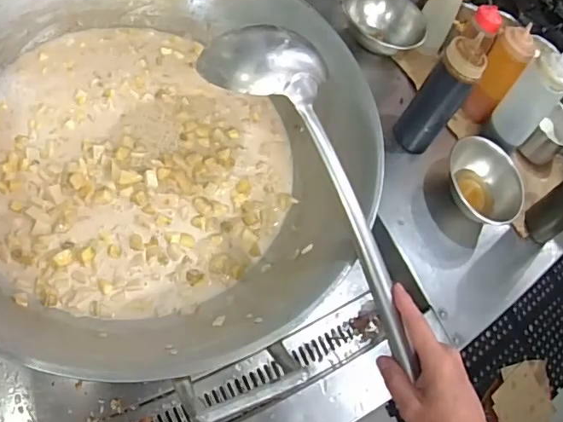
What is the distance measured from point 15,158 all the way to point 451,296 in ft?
2.069

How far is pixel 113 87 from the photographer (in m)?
0.612

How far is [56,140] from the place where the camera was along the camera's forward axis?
1.842 ft

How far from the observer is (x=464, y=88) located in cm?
74.8

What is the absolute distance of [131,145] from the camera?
1.912 feet

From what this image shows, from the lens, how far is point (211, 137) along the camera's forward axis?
0.617 meters

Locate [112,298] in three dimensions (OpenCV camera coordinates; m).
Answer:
(-0.168, 0.090, 0.507)

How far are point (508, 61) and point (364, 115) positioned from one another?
43.0 cm

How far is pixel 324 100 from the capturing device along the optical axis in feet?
2.047

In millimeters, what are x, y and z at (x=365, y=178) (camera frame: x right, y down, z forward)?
(90, -33, 548)

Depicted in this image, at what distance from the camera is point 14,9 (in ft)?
1.867

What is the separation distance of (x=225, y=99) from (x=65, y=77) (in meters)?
0.205

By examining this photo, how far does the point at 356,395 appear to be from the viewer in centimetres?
65.7

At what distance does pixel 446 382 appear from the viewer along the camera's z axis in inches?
16.63

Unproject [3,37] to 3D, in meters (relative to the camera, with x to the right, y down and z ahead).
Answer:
(-0.341, -0.226, 0.569)
